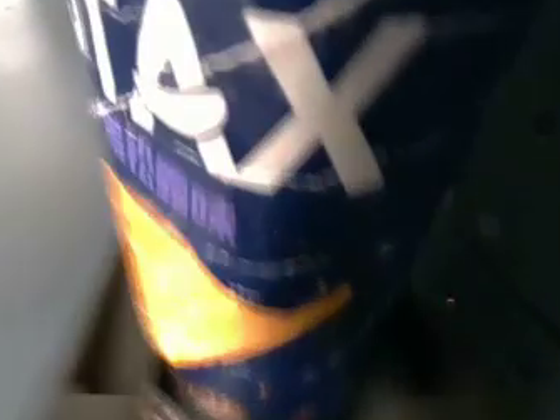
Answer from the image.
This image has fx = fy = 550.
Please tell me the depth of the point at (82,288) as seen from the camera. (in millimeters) 190 mm
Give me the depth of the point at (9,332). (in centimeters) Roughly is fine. 18 cm
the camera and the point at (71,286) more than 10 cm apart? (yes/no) yes
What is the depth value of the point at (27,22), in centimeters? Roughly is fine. 32 cm
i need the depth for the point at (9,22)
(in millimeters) 318 mm
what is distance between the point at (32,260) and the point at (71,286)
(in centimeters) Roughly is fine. 2 cm
